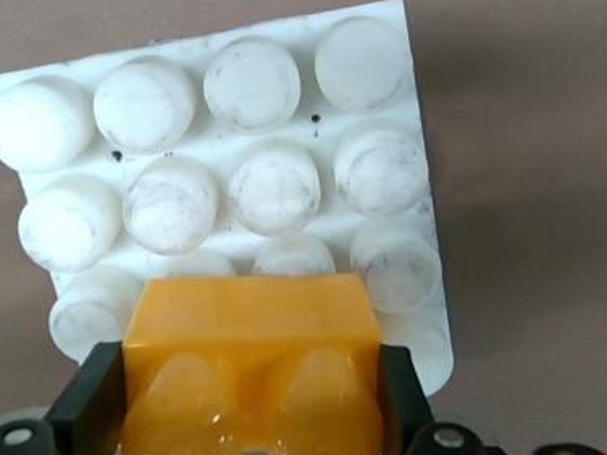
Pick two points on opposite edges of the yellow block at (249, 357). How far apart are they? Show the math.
Actual span ~ 4.6 cm
Edge pixels: (247, 276), (252, 452)
Span in pixels = sqrt((252 - 247)**2 + (452 - 276)**2) = 176 px
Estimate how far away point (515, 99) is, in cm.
19.9
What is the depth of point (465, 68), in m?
0.196
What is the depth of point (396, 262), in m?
0.189
